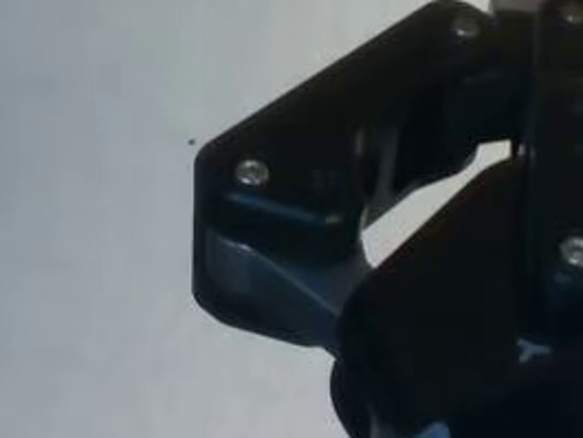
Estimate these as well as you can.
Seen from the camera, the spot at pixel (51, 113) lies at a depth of 46.6 cm.
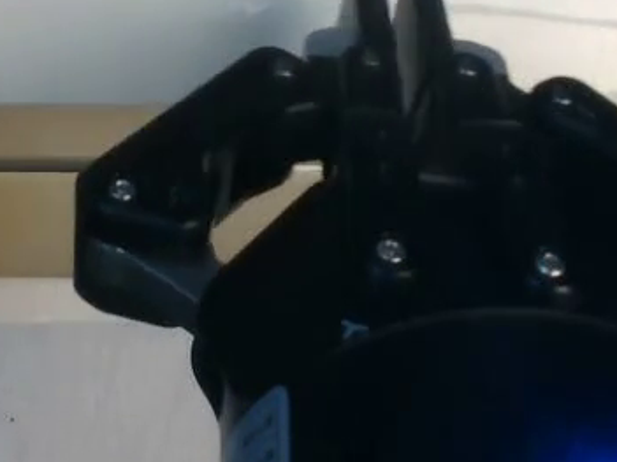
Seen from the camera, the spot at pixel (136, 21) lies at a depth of 28.8 cm.
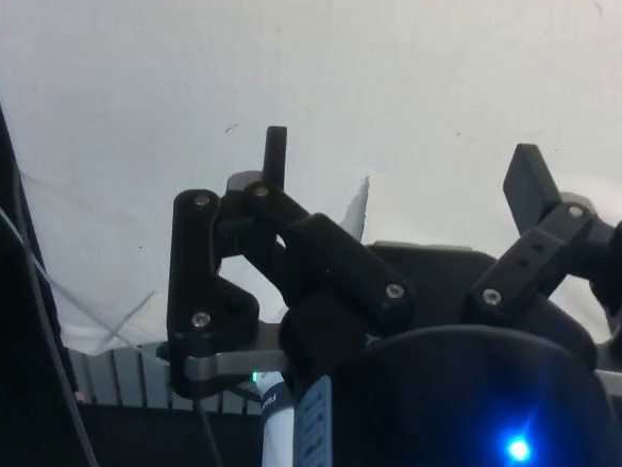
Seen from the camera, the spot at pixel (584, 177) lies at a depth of 68.0 cm.
